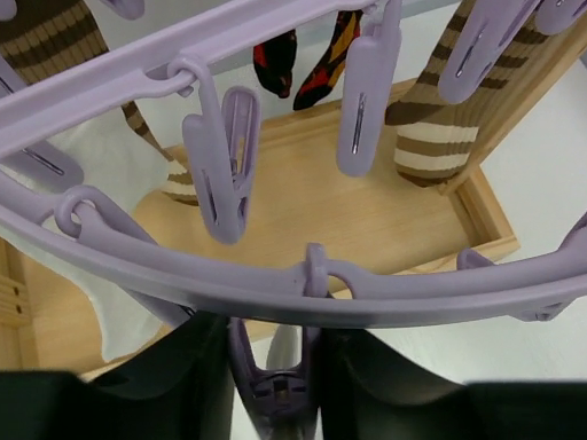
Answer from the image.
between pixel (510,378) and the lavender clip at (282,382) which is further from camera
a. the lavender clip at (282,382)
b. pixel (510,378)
b. pixel (510,378)
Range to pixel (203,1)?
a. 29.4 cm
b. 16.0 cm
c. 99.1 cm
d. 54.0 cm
d. 54.0 cm
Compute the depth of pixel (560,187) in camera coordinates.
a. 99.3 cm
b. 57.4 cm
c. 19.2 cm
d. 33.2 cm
b. 57.4 cm
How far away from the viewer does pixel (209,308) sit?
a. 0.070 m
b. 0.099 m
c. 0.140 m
b. 0.099 m
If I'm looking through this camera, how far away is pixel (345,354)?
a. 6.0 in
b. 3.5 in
b. 3.5 in
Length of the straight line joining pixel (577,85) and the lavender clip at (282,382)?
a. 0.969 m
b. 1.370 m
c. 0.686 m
c. 0.686 m
